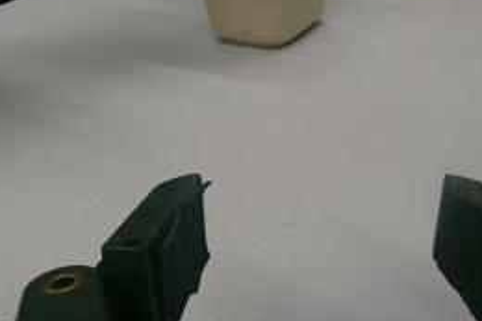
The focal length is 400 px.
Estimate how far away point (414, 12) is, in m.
0.345
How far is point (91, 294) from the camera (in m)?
0.066
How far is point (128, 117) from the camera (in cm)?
26.7
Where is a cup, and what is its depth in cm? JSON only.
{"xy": [266, 4], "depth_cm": 29.2}
